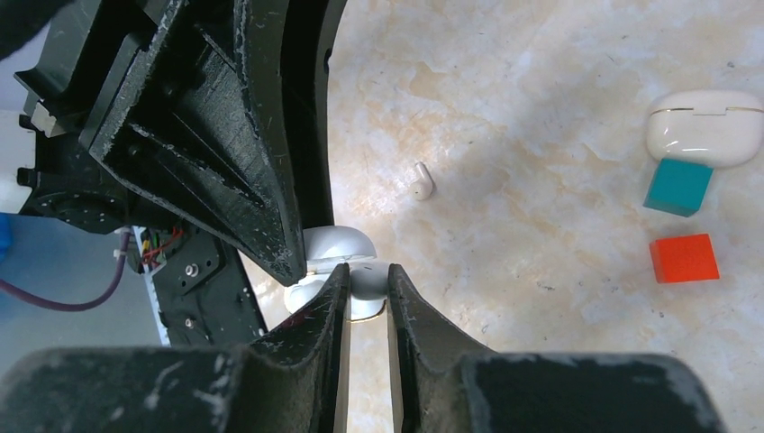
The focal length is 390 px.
If the gripper were to line up with the small orange-red cube seen at (683, 254), would it shift left or right?
Answer:
right
How much lateral travel brings the tool tip in line with the small teal cube seen at (680, 178), in inches?
Answer:
right by 6.9 inches
If the end effector travels 7 inches straight along where it's pointed, does it stop short of the small teal cube seen at (680, 178)?
Answer:
no
